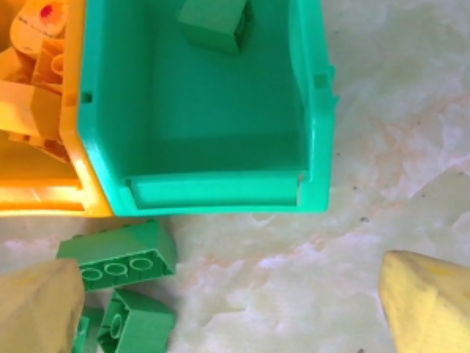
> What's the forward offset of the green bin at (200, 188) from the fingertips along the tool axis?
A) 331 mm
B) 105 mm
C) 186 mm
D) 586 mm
B) 105 mm
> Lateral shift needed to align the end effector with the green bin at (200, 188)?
14 mm left
